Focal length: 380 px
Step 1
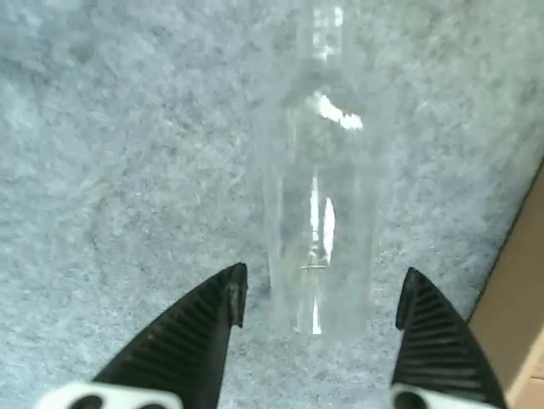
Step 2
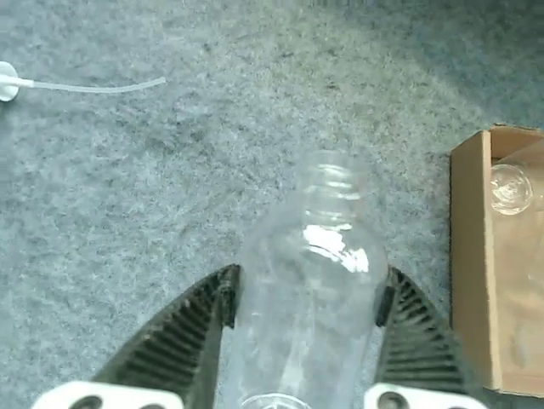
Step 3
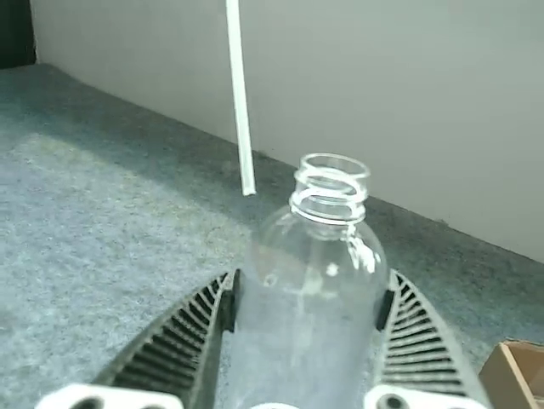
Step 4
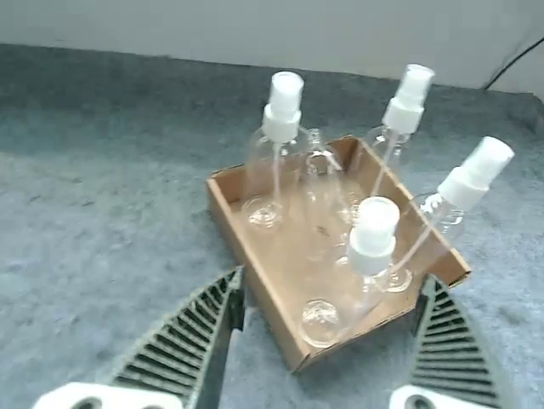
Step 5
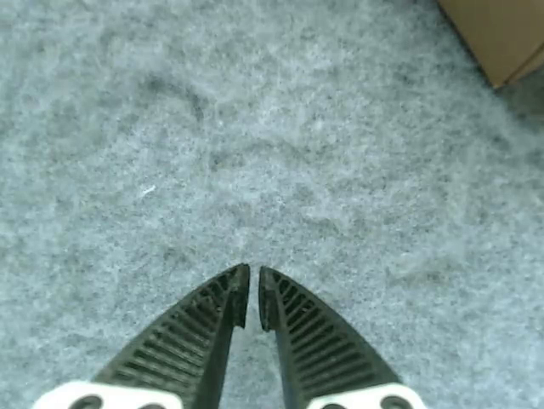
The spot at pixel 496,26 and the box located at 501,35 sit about 0.003 m from each other.
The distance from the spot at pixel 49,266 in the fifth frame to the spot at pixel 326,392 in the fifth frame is 0.120 m.
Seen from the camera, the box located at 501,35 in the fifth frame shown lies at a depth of 0.124 m.
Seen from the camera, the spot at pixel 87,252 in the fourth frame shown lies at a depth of 0.295 m.
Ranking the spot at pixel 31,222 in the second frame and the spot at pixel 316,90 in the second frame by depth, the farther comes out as the spot at pixel 316,90 in the second frame.
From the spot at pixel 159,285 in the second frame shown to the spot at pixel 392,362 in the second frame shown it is 0.185 m.
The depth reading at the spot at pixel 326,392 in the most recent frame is 0.078 m.
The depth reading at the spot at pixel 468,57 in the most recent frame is 0.144 m.
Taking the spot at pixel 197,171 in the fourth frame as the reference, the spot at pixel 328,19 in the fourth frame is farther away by 0.079 m.
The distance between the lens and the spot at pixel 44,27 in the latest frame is 0.163 m.
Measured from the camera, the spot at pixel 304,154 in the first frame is 0.157 m away.
